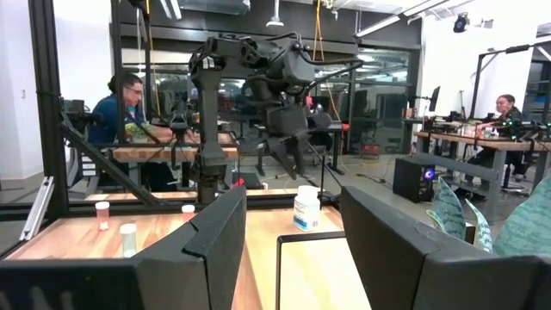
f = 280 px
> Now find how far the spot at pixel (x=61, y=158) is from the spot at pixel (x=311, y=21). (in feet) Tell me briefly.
Somewhere around 15.6 feet.
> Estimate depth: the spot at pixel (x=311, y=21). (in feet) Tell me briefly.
Looks like 15.4 feet.
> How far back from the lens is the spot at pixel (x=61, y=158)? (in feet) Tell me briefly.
2.2 feet or so.
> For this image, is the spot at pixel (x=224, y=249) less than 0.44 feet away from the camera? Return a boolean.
True
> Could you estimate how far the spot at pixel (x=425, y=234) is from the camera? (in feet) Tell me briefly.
It's 0.2 feet away.
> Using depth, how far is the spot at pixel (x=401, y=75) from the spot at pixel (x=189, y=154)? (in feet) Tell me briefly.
The distance is about 14.8 feet.
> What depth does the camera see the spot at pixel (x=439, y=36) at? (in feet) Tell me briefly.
Maybe 15.4 feet.
